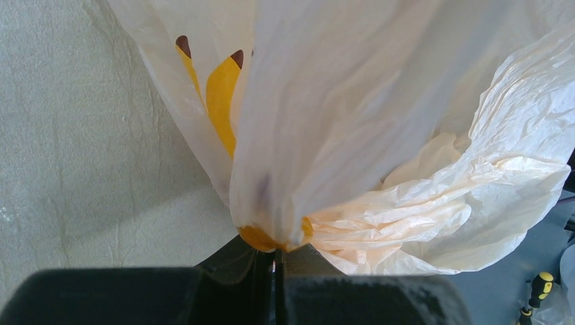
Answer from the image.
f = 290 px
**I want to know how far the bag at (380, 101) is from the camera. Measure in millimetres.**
196 mm

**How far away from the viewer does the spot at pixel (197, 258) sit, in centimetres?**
19.2 cm

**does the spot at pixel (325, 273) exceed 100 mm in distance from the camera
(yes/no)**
no

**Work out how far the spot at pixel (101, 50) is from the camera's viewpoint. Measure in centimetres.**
13.1 cm

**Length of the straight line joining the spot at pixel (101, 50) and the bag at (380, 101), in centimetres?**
16.0 cm

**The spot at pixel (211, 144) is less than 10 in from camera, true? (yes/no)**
yes

